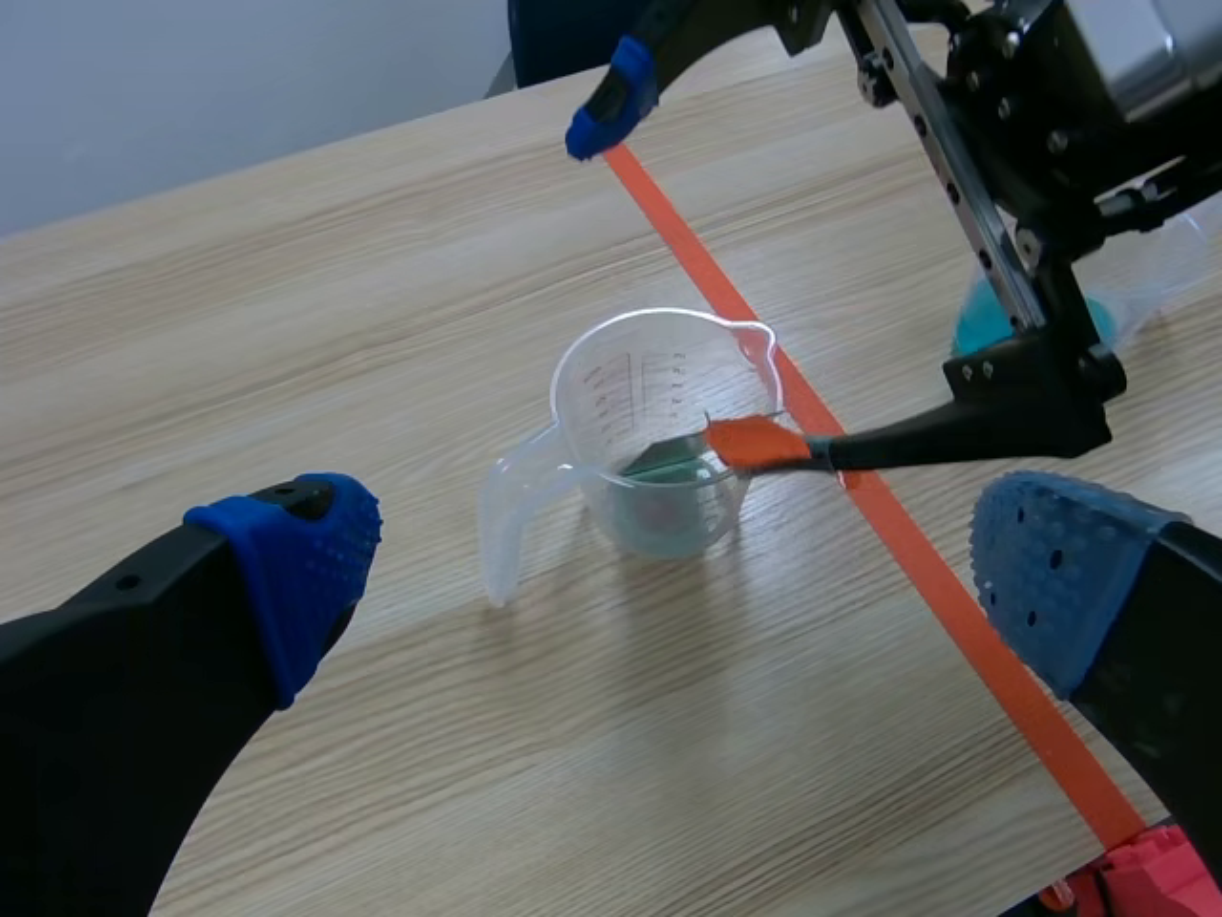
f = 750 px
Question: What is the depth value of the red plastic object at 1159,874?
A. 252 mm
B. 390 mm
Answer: A

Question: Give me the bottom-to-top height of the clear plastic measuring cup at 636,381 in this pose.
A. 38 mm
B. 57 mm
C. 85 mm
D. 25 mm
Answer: C

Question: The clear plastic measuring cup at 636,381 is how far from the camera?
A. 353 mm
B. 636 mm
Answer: A

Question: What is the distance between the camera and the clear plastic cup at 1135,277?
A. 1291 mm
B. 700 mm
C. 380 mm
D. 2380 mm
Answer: C

